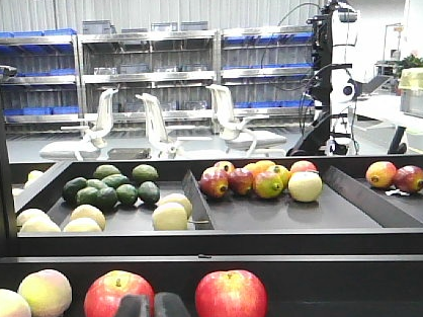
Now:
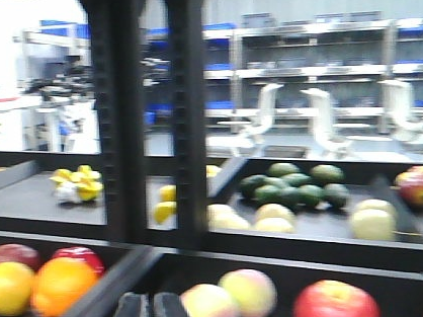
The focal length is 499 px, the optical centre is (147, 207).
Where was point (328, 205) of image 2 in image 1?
[140, 201]
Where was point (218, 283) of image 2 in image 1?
[18, 286]
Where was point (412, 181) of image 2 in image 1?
[212, 175]
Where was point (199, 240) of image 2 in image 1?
[3, 246]
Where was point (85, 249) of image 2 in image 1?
out of view
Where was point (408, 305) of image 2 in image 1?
[187, 285]
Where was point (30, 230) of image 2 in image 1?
out of view
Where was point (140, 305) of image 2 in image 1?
on the gripper
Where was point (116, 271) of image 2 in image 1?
out of view
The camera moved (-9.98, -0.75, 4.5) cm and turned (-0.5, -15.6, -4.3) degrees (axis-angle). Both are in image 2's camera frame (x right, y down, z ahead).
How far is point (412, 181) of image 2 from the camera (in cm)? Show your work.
In image 1: (212, 175)
Lens distortion: small
With the camera's turn undone = (212, 175) rotated by (0.5, 15.6, 4.3) degrees = (362, 179)
Disparity in x = 362 − 412 = -50 px
Pixels from centre = 362 − 147 = 215 px
Depth = (focal length × move right − pixels from centre × move ahead) ÷ disparity = (499 × (-9.98) − 215 × 4.5) ÷ (-50) = (-4980.02 − 967.5) ÷ (-50) = -5947.52 ÷ (-50) = 119.0 cm
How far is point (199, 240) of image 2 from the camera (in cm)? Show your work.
In image 1: (3, 246)
Lens distortion: small
With the camera's turn undone = (3, 246) rotated by (0.5, 15.6, 4.3) degrees = (140, 235)
Disparity in x = 140 − 199 = -59 px
Pixels from centre = 140 − 147 = -7 px
Depth = (focal length × move right − pixels from centre × move ahead) ÷ disparity = (499 × (-9.98) − (-7) × 4.5) ÷ (-59) = (-4980.02 − (-31.5)) ÷ (-59) = -4948.52 ÷ (-59) = 83.9 cm
